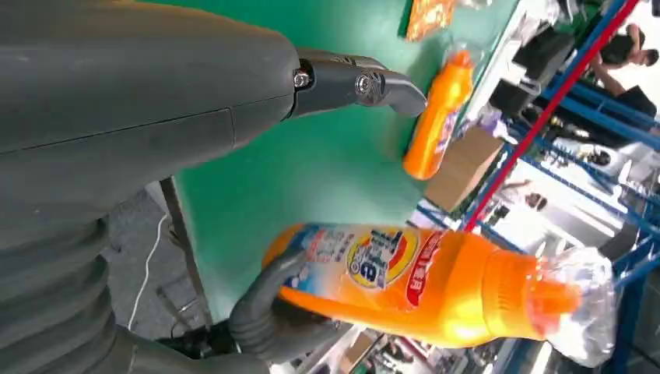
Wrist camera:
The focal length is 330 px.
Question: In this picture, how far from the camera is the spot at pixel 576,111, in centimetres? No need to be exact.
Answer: The distance from the camera to the spot at pixel 576,111 is 206 centimetres.

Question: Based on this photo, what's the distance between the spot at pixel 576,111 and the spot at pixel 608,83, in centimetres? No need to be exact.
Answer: In the real scene, the spot at pixel 576,111 and the spot at pixel 608,83 are separated by 29 centimetres, point to point.

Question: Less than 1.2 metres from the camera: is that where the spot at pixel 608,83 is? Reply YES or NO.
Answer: NO

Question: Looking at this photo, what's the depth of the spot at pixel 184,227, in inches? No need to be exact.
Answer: The estimated depth of the spot at pixel 184,227 from the camera is 14 inches.

